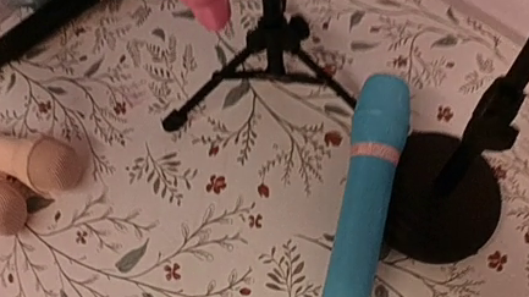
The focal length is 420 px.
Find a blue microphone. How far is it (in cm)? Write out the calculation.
Pixel: (381, 117)
Edges: (337, 229), (382, 237)
Size in the image = √((382 - 337)² + (237 - 229)²) = 46 px
Actual size ≈ 3.2 cm
Depth = focal length × actual size / size in the image = 420 × 3.2 / 46 = 29.2 cm
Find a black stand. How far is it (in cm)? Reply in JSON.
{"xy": [275, 36], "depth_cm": 31.9}
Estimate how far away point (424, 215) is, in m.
0.31
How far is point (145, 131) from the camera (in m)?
0.35
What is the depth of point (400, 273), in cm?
29.7
